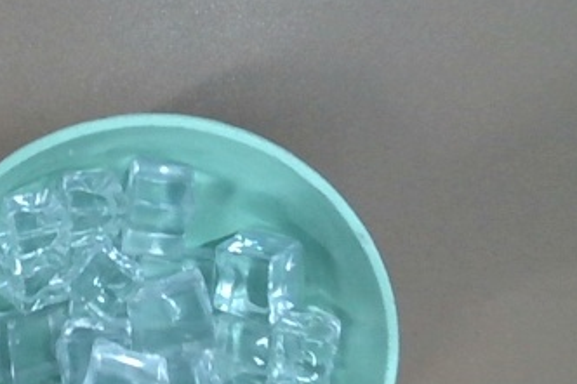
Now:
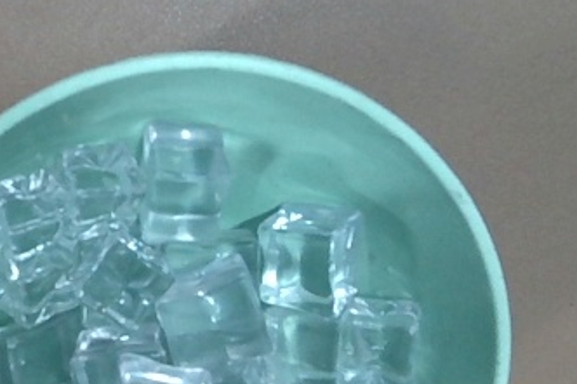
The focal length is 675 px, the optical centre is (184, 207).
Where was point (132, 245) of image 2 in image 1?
[113, 255]
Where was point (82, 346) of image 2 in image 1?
[66, 332]
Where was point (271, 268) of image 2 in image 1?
[226, 282]
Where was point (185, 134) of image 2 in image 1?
[163, 169]
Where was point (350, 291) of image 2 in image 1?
[287, 305]
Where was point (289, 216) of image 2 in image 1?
[243, 241]
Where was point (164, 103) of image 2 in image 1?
[146, 144]
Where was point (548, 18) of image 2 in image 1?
[467, 96]
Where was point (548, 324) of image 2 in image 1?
[456, 346]
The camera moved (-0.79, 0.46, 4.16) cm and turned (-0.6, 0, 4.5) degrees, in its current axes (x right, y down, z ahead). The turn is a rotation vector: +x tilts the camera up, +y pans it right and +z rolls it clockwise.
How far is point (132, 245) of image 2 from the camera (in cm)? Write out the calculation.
Match in image 1: (113, 255)
Lens distortion: small
With the camera's turn undone = (113, 255) rotated by (0.6, 0, -4.5) degrees = (117, 253)
Disparity in x = 117 - 132 = -15 px
Pixels from centre = 117 - 184 = -67 px
Depth = (focal length · move right - pixels from centre · move ahead) / disparity = (675 · (-0.79) - (-67) · 4.16) / (-15) = (-533.25 - (-278.72)) / (-15) = -254.53 / (-15) = 17.0 cm
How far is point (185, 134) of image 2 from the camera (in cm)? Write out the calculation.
Match in image 1: (163, 169)
Lens distortion: small
With the camera's turn undone = (163, 169) rotated by (0.6, 0, -4.5) degrees = (160, 164)
Disparity in y = 164 - 134 = 30 px
Pixels from centre = 164 - 207 = -43 px
Depth = (focal length · move down - pixels from centre · move ahead) / disparity = (675 · 0.46 - (-43) · 4.16) / 30 = (310.5 - (-178.88)) / 30 = 489.38 / 30 = 16.3 cm
